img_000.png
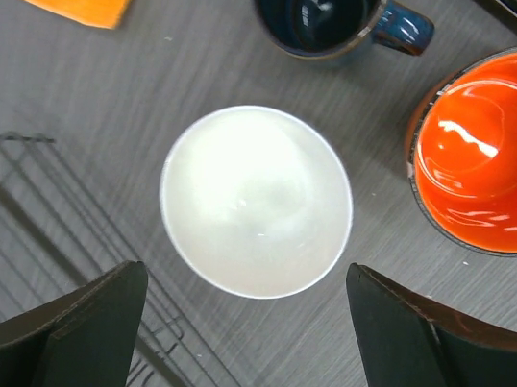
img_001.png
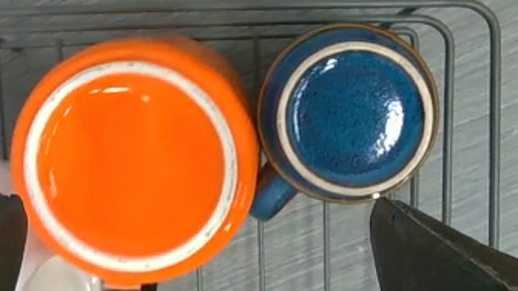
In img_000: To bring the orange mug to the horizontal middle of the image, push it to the left.
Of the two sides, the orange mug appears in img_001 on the left.
